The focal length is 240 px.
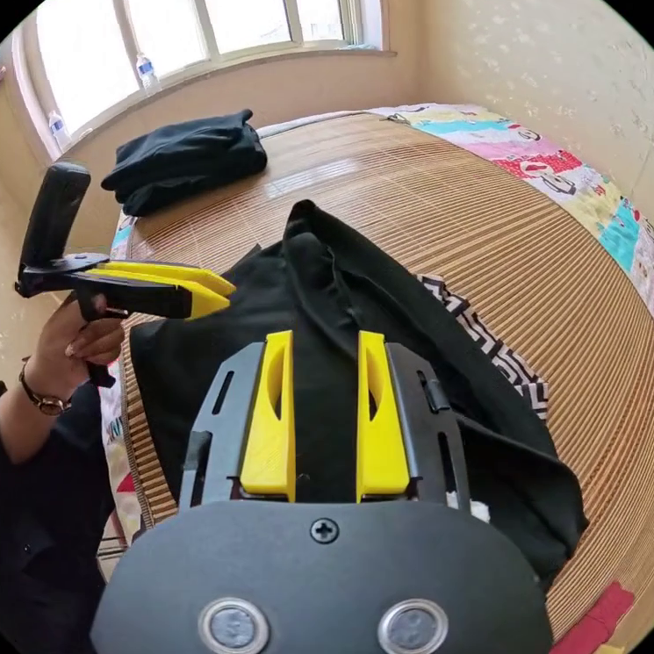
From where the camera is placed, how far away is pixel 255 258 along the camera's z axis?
1.005ft

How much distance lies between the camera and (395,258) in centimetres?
32.1

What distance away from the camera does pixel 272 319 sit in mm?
254

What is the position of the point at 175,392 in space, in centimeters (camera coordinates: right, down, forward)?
(-15.8, 6.6, 21.9)

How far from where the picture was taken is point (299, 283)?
10.41 inches

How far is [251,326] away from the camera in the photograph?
0.251m

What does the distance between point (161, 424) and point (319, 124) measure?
98.8cm

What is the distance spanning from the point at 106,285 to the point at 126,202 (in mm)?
474

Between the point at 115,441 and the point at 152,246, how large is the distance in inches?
15.17

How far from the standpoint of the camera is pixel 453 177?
442 millimetres

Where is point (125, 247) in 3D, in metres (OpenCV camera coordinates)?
(-0.457, -0.189, 0.429)

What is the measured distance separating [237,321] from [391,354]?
19.9 cm

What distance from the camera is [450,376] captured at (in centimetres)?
20.3

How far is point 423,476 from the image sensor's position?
2.25 inches

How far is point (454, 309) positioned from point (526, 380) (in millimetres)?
116

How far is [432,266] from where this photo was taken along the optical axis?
0.308 metres

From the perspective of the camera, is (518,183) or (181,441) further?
(518,183)

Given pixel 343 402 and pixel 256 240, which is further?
pixel 256 240

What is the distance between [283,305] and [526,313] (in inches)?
12.17

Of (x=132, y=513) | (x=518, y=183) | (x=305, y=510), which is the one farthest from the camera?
(x=518, y=183)

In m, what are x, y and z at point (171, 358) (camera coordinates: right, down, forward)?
(-0.169, 0.032, 0.233)

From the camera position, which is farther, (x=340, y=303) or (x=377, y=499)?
(x=340, y=303)

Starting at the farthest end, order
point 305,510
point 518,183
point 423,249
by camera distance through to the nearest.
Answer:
point 518,183 → point 423,249 → point 305,510
